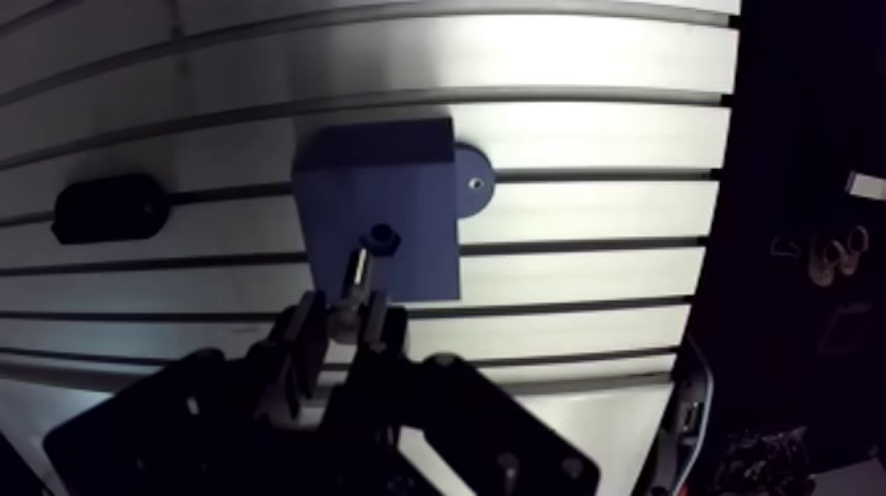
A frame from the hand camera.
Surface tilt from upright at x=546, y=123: 90 degrees
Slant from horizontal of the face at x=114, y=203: 23 degrees
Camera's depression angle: 59 degrees
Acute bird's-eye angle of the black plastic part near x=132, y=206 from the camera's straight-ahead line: 87 degrees
